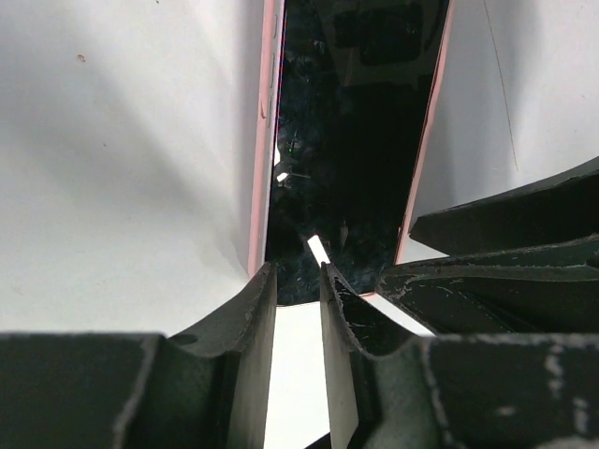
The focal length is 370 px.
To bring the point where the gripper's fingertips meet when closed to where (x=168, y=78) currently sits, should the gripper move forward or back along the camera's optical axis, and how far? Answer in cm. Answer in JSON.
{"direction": "back", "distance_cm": 1.8}

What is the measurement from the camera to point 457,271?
4.88 inches

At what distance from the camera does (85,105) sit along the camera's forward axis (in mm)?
127

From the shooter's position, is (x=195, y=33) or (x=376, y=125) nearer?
(x=195, y=33)

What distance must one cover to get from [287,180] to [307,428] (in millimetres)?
159

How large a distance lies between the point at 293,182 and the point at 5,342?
12.1 cm

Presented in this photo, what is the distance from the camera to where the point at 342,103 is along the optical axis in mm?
142

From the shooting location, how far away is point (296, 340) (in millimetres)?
190

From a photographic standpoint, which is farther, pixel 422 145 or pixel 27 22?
pixel 422 145

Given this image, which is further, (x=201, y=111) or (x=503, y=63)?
(x=503, y=63)

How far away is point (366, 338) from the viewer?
0.074 metres

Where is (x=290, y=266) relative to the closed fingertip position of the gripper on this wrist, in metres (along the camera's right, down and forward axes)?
(-0.002, 0.002, 0.014)

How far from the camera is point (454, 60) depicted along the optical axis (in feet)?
0.526

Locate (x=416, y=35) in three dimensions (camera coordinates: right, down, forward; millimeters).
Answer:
(46, -73, 141)

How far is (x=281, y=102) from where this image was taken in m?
0.135

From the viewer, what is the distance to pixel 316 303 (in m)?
0.185

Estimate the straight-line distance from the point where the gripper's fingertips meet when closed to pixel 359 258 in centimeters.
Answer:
3.8

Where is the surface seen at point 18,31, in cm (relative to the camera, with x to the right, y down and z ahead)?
(-8.9, -6.0, 11.5)

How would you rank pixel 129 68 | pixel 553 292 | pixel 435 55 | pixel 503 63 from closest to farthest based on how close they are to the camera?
pixel 553 292 < pixel 129 68 < pixel 435 55 < pixel 503 63

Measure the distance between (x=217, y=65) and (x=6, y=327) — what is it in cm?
13.5

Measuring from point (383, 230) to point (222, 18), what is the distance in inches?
4.32

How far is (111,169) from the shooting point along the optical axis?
13.6 cm

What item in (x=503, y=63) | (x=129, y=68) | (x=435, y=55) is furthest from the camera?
(x=503, y=63)

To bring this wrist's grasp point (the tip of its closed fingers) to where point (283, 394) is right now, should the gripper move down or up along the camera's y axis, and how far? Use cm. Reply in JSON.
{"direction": "down", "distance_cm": 7.9}

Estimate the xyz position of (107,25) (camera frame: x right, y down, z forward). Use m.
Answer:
(-0.064, -0.065, 0.121)

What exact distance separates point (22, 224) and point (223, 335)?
10.7 centimetres
